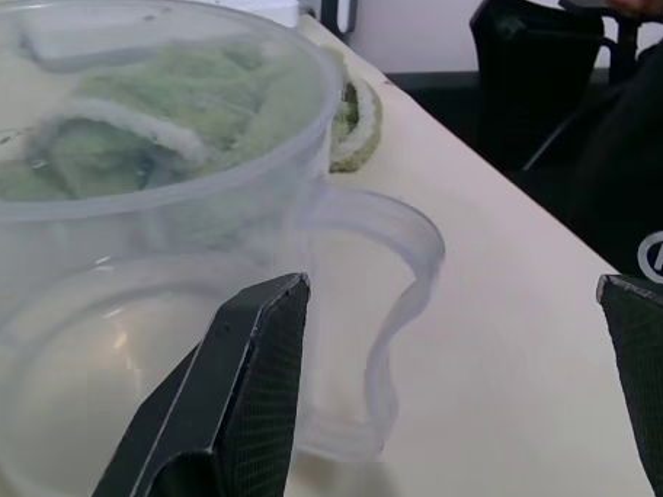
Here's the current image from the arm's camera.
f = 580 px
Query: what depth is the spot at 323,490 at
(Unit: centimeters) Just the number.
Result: 14.5
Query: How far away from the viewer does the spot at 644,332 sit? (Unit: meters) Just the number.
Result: 0.082
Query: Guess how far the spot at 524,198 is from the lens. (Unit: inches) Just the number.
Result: 11.6
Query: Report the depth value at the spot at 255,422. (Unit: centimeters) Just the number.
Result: 6.8
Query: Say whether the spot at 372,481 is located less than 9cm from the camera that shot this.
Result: no
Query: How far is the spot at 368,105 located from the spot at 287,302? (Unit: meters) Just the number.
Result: 0.211
